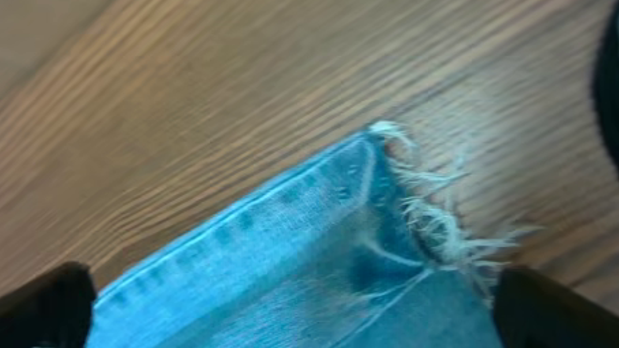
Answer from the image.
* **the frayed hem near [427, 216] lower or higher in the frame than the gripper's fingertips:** higher
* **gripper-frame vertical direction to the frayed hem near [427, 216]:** down
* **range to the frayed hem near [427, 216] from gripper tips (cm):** 12
